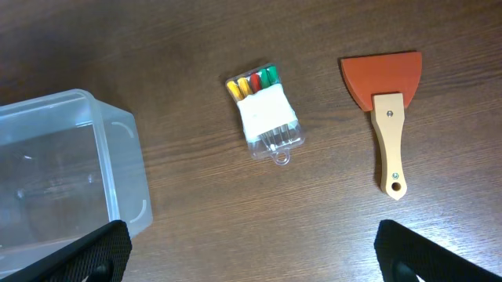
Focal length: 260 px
Would turning the camera left reduce the error in centring the wooden handle?
no
Were the wooden-handled orange scraper dragged directly toward the gripper, would it drift right or left in this view?
left
